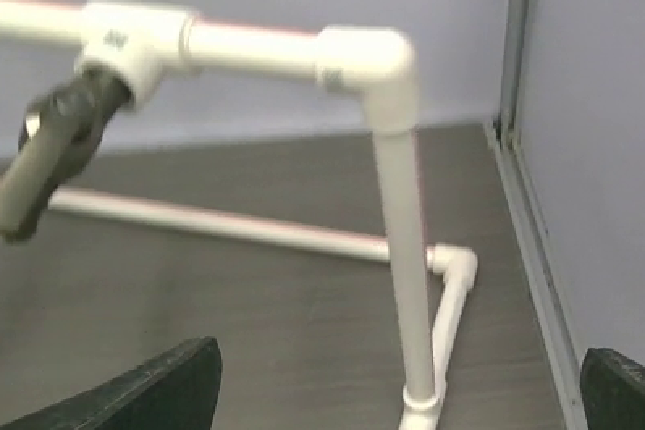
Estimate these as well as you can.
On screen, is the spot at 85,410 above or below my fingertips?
The spot at 85,410 appears below the fingertips in the shot.
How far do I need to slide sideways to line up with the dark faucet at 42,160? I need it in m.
Roughly 0.138 m to the left for the dark faucet at 42,160.
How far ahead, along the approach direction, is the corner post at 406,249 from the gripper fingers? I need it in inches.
7.9 in more.
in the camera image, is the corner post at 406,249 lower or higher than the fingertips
The corner post at 406,249 is higher in the camera image.
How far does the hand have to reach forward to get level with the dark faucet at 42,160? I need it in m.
About 0.107 m along the axis.
